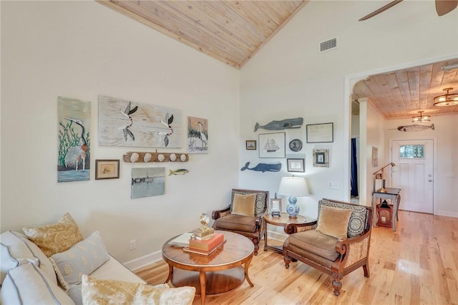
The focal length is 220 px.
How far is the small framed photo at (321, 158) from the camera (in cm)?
357.8
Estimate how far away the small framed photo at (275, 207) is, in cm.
364.3
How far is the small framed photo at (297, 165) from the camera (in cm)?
385.5
